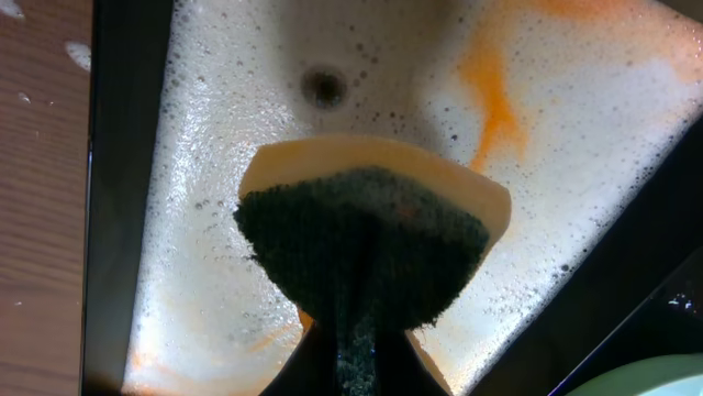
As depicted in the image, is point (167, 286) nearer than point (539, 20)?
No

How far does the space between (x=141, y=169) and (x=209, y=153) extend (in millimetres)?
25

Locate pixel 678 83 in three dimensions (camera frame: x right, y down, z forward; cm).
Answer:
(11.2, -4.0, 12.3)

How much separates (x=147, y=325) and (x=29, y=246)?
6.2 cm

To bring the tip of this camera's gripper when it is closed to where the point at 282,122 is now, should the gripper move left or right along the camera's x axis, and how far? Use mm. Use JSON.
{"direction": "left", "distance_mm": 24}

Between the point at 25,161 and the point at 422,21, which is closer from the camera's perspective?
the point at 422,21

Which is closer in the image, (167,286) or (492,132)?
(492,132)

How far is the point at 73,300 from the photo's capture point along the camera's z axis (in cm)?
17.3

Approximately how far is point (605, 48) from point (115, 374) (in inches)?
10.22

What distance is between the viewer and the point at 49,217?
0.150 meters

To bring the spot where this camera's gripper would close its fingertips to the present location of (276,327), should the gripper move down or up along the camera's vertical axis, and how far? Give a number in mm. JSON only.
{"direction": "down", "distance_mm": 29}

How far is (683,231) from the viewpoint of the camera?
14.3cm

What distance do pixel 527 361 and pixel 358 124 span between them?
147mm

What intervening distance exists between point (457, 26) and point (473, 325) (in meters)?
0.136

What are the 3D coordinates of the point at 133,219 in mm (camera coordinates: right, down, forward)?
(-85, 8, 136)

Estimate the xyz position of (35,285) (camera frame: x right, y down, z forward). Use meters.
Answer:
(-0.151, 0.041, 0.168)

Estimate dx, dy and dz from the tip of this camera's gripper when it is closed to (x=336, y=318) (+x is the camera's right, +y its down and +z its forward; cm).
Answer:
(-0.3, -0.8, -1.9)

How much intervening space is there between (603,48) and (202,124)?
13.8cm

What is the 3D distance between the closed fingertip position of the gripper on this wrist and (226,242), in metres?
0.077

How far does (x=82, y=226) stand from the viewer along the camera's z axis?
153 millimetres

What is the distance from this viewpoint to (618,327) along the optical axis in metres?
0.154

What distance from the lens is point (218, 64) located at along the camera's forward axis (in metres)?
0.116

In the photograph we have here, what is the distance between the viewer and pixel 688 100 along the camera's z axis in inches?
4.94

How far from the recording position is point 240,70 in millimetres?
117

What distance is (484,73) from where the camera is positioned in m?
0.119
